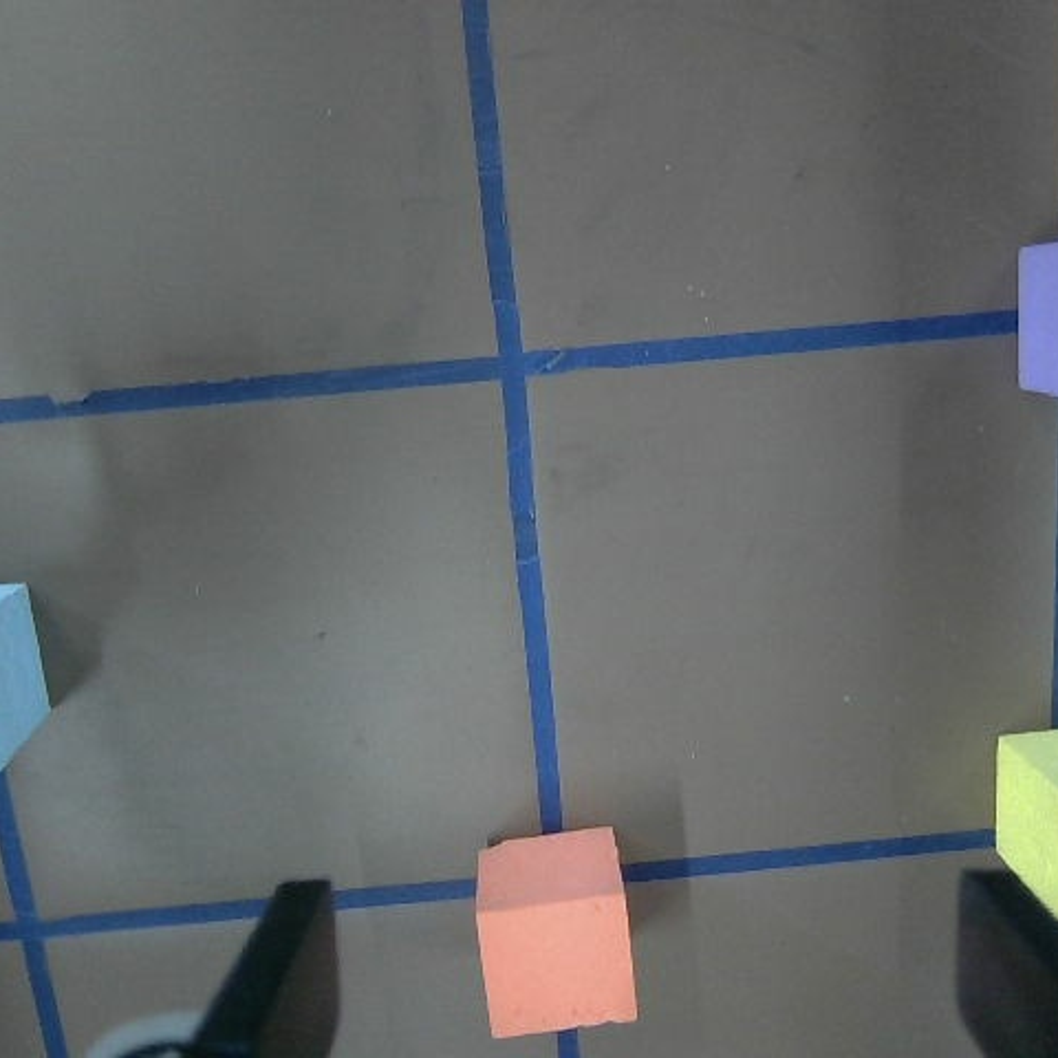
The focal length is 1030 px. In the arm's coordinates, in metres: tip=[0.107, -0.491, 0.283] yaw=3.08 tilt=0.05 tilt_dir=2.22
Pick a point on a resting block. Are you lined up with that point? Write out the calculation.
Resting block: at (552, 909)
Going straight down, the gripper lands at: (571, 564)
Offset right in the picture ≈ -0.012 m
Offset up in the picture ≈ -0.131 m
Picture right, in the arm's axes = (cos(yaw), sin(yaw)) = (cos(3.08), sin(3.08)) = (-0.998, 0.062)
Picture up, in the arm's axes = (-sin(yaw), cos(yaw)) = (-0.062, -0.998)
Move = offset right × picture right + offset up × picture up = -0.012 × (-0.998, 0.062) + (-0.131) × (-0.062, -0.998) = (0.020, 0.130) m
New position = tip + move = (0.107, -0.491) + (0.020, 0.130) = (0.127, -0.361) m
Distance to move = √(0.020² + 0.130²) = 0.132 m
Lined up (within 0.02 m)? 0.132 ≥ 0.02, so no
